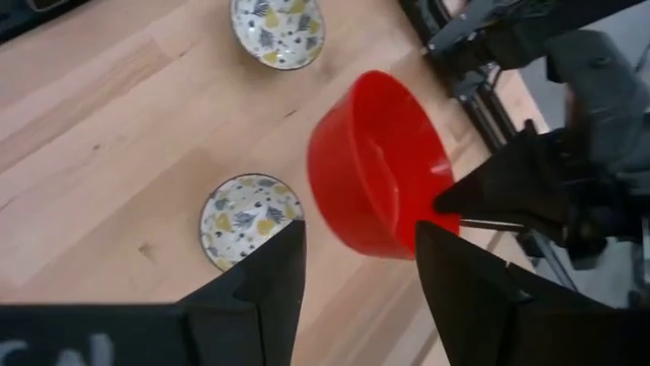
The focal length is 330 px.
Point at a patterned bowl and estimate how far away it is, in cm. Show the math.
Pixel: (278, 25)
Endpoints: (237, 35), (324, 35)
Size in the image = 324 - 237 = 87 px
Actual size ~ 11.4 cm
Distance = focal length * actual size / size in the image = 330 * 11.4 / 87 = 43.2 cm
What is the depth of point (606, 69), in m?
0.140
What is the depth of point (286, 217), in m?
0.422
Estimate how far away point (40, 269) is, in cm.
33.3
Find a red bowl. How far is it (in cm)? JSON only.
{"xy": [378, 162], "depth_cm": 25.0}
